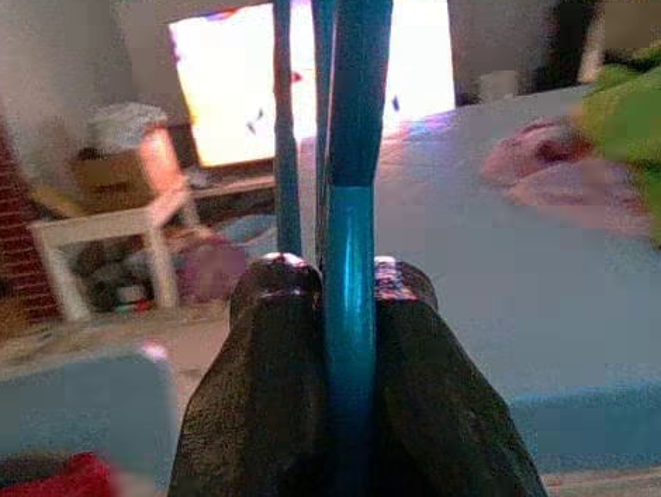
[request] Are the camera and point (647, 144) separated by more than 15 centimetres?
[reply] Yes.
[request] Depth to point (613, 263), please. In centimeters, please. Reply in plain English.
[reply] It's 30.3 centimetres away.
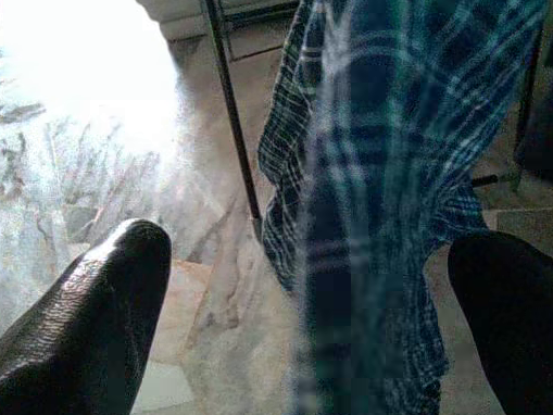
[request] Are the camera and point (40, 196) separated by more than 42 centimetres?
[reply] Yes.
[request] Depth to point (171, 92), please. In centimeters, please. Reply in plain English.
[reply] It's 119.8 centimetres away.
